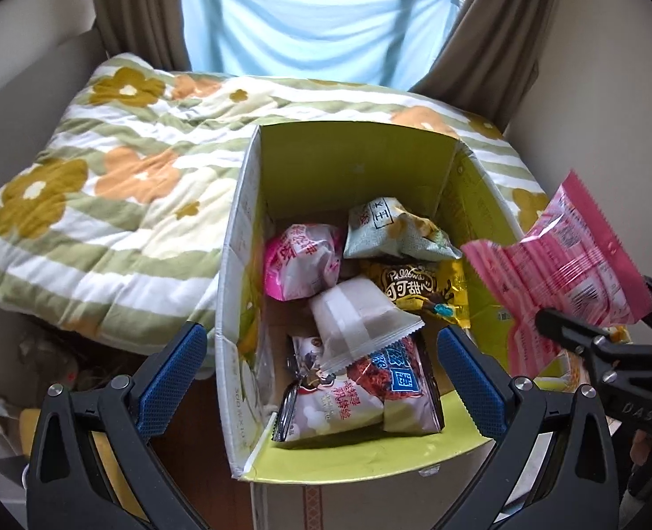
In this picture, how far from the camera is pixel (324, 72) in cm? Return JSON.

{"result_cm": 108.9}

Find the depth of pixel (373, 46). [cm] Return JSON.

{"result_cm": 99.1}

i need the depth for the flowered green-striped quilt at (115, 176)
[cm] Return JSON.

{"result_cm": 53.4}

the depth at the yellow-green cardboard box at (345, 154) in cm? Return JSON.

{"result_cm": 30.3}

